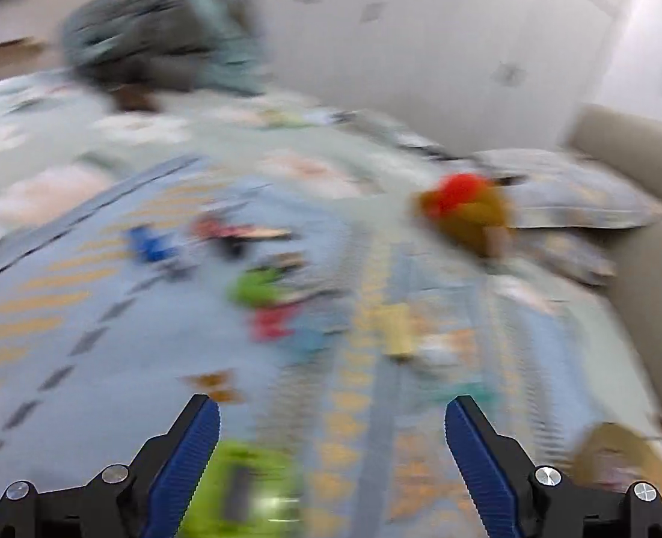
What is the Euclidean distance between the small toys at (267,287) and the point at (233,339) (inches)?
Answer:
They're about 2.6 inches apart.
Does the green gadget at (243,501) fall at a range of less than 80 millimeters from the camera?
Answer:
No
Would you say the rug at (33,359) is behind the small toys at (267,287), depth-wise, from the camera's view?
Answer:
No
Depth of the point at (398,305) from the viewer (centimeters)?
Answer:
Around 40.8 centimeters.
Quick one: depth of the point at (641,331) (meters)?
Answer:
It's 0.588 meters away.
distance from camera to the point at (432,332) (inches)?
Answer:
16.0 inches.
